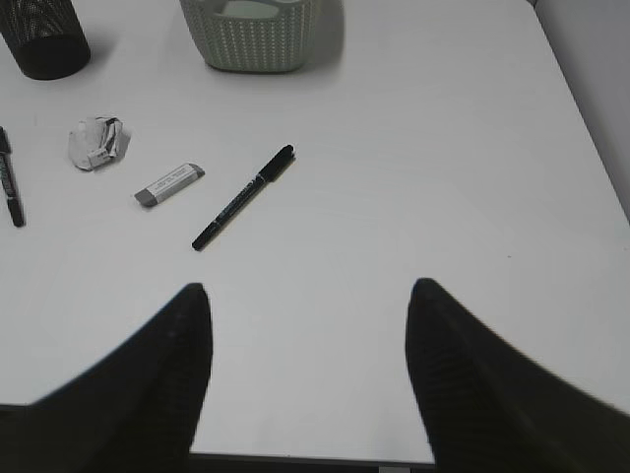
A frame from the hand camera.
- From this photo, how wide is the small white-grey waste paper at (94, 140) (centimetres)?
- Approx. 4.6 cm.
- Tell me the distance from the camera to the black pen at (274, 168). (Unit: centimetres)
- Approx. 44.7 cm.
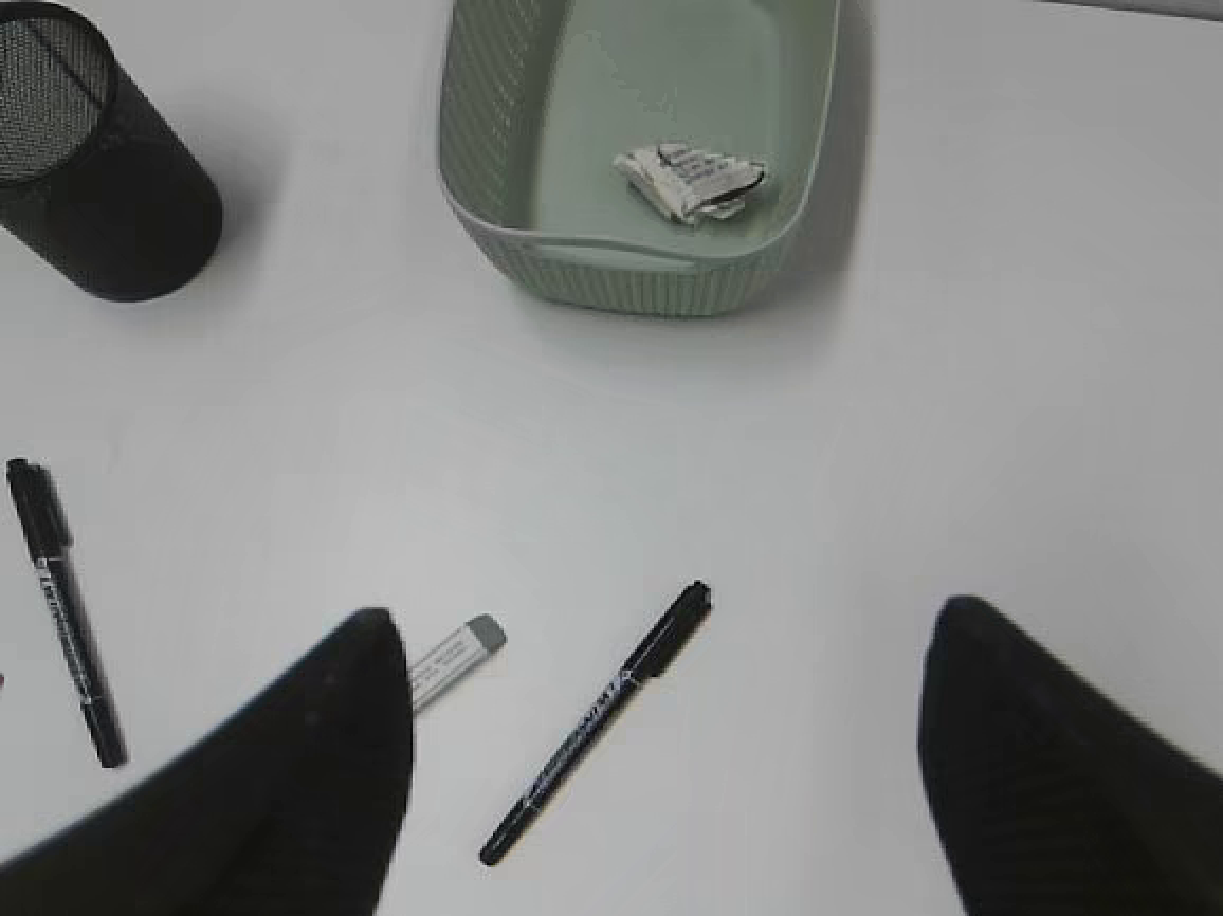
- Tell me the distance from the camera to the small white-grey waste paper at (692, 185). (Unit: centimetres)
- Approx. 46.5 cm.
